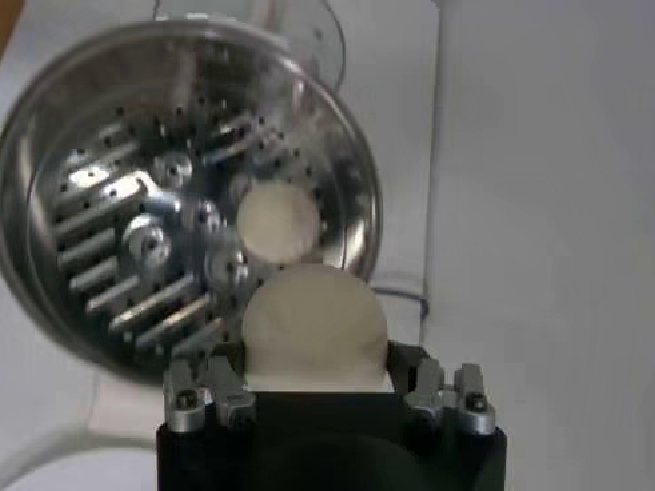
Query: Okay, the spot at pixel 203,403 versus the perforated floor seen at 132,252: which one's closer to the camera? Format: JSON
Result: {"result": "spot at pixel 203,403"}
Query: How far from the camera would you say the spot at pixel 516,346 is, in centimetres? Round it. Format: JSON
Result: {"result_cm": 63}
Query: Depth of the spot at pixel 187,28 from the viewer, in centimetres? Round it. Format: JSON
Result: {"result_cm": 37}
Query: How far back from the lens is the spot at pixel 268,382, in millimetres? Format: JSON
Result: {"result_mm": 215}
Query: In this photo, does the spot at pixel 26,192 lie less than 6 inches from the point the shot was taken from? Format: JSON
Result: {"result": false}
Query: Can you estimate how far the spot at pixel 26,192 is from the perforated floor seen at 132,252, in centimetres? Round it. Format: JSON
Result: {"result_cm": 9}
